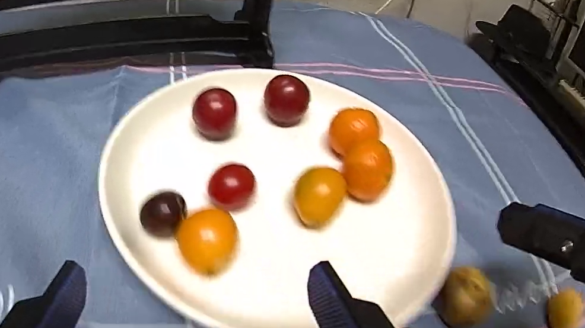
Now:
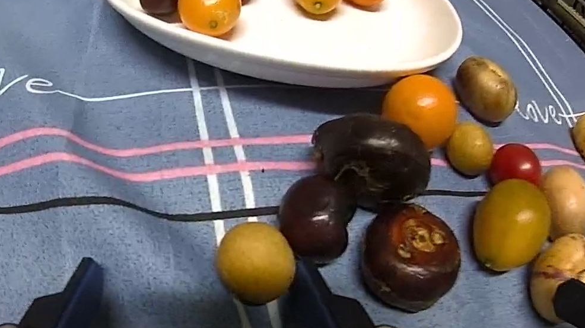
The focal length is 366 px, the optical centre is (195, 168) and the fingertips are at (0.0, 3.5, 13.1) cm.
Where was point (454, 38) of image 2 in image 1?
[446, 245]
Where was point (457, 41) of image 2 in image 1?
[449, 249]
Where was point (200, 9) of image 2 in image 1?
[198, 249]
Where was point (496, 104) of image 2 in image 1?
[469, 320]
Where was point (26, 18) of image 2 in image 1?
[30, 197]
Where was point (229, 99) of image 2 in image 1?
out of view
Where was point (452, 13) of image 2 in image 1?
[448, 207]
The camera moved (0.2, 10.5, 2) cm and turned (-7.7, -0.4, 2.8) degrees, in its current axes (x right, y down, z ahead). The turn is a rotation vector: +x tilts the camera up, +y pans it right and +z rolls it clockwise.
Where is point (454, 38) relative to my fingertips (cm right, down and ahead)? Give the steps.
Same point in image 1: (446, 245)
Lens distortion: too large to triangulate
Depth ≈ 17.1 cm
Right of the camera ≈ 15.8 cm
Down from the camera ≈ -8.0 cm
From the fingertips = (right, down, depth) - fingertips = (15.8, -8.0, 17.1) - (0.0, 3.5, 13.1) = (15.8, -11.5, 4.0) cm
Between the fingers? no
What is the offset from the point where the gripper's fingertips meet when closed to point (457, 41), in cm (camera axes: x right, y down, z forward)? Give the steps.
Same point in image 1: (449, 249)
Lens distortion: too large to triangulate
Depth ≈ 16.5 cm
Right of the camera ≈ 15.5 cm
Down from the camera ≈ -7.5 cm
From the fingertips = (right, down, depth) - fingertips = (15.5, -7.5, 16.5) - (0.0, 3.5, 13.1) = (15.5, -11.0, 3.4) cm
Between the fingers? no
